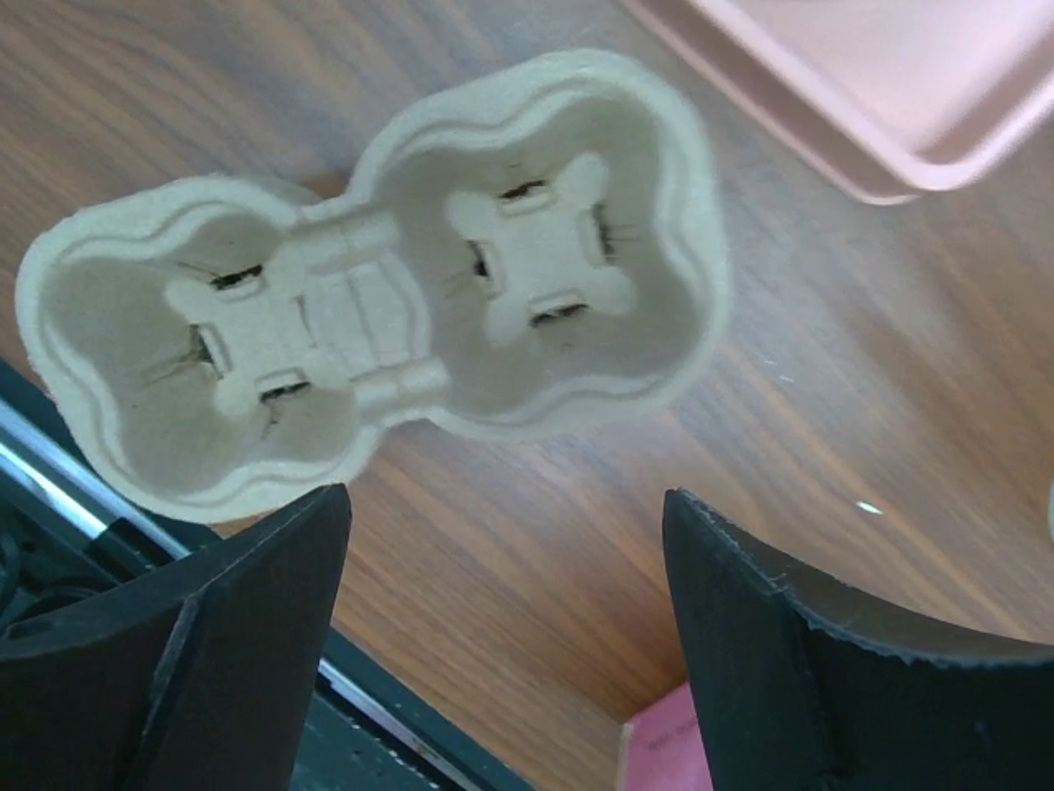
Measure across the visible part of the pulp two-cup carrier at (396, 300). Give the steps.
Real span ≈ 21.2 cm
Opposite edges: (61, 412), (717, 193)
Span in pixels = sqrt((717 - 61)^2 + (412 - 193)^2) = 692 px
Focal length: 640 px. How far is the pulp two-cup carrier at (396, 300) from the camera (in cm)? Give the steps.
Depth = focal length * real span / span in pixels = 640 * 21.2 / 692 = 19.6 cm
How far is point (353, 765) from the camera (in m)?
0.341
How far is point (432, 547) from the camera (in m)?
0.298
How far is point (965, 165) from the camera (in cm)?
20.1
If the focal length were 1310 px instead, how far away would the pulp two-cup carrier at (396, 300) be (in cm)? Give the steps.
Depth = focal length * real span / span in pixels = 1310 * 21.2 / 692 = 40.1 cm
